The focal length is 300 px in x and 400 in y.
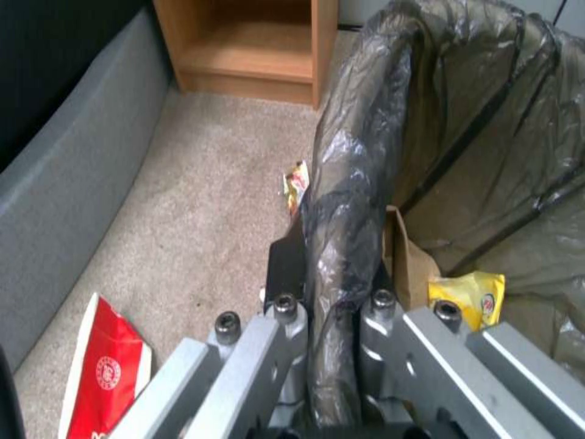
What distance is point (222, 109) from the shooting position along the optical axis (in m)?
0.791

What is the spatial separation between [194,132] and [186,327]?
39.5 cm

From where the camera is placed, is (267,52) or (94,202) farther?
(267,52)

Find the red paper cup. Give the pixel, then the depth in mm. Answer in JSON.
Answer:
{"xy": [103, 378], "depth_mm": 447}

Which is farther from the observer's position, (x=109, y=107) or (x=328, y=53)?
(x=328, y=53)

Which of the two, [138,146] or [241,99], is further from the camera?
[241,99]

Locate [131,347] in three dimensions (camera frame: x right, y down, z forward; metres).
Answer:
(-0.265, 0.152, 0.493)

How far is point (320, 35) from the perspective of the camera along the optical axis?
0.673 m

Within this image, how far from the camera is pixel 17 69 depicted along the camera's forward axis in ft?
1.478

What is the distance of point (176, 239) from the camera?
0.607 metres

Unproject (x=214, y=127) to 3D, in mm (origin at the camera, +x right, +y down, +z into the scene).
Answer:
(-197, -186, 759)

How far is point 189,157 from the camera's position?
71.7 centimetres

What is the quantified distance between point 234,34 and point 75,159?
19.38 inches

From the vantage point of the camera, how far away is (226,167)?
2.270 feet

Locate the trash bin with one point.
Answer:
[464,122]

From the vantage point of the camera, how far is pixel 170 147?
2.416ft

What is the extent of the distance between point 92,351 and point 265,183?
0.384m

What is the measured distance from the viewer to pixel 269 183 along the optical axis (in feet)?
2.162

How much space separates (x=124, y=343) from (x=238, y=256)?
0.720ft
